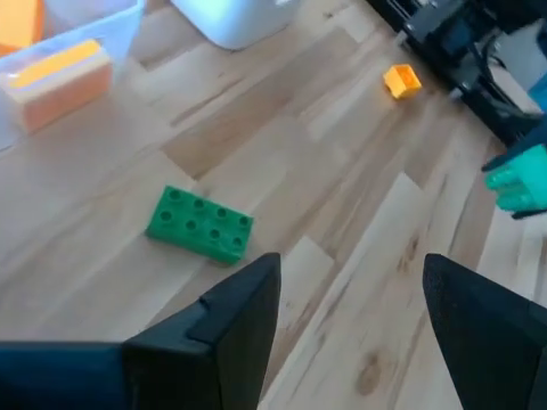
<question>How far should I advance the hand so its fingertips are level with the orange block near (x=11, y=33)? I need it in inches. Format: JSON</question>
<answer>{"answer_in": 5.7}</answer>
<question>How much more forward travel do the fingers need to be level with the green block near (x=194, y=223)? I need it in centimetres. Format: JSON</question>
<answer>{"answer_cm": 13.1}</answer>
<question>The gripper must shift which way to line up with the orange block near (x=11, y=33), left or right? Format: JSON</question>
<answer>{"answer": "left"}</answer>
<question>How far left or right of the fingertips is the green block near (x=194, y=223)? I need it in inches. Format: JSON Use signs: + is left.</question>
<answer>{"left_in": 3.8}</answer>
